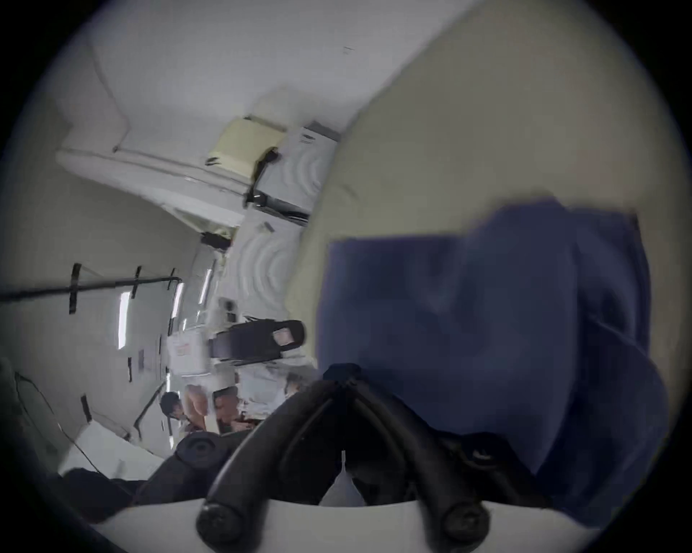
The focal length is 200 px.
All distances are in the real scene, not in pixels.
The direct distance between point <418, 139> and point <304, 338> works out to 289 millimeters.
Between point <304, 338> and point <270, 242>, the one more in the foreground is point <304, 338>.
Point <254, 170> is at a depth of 1056 millimeters.
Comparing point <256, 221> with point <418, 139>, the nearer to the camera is point <418, 139>.
